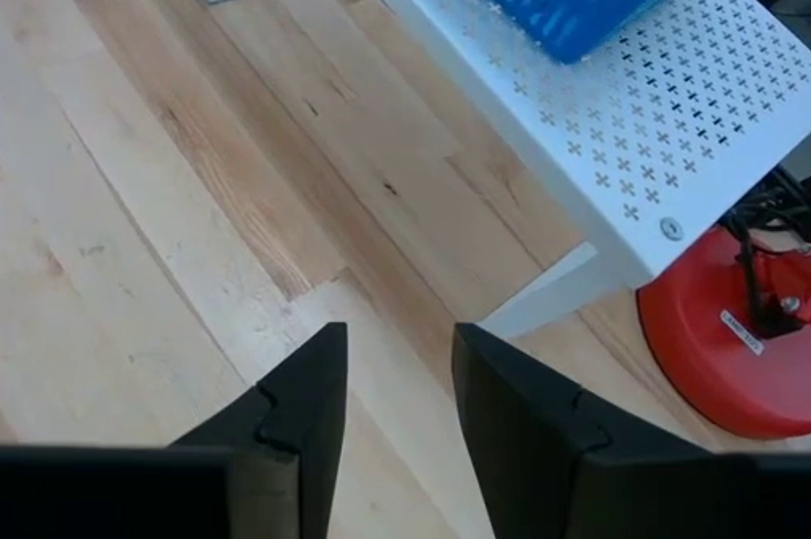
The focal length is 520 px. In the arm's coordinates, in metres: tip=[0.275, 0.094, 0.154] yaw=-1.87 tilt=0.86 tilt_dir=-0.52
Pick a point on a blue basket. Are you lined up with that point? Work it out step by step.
Blue basket: pixel (572, 3)
Where the gripper would land if lowered vertically: (289, 443)
Gap right in the picture ~ 0.080 m
Gap up in the picture ~ 0.147 m
Picture right, in the arm's axes = (cos(yaw), sin(yaw)) = (cos(-1.87), sin(-1.87)) = (-0.295, -0.956)
Picture up, in the arm's axes = (-sin(yaw), cos(yaw)) = (0.956, -0.295)
Move = gap right * picture right + gap up * picture up = 0.080 * (-0.295, -0.956) + 0.147 * (0.956, -0.295) = (0.117, -0.120) m
Goal = tip + move = (0.275, 0.094) + (0.117, -0.120) = (0.392, -0.026) m
Distance to move = sqrt(0.117**2 + (-0.120)**2) = 0.168 m
Lined up (within 0.02 m)? 0.168 >= 0.02, so no
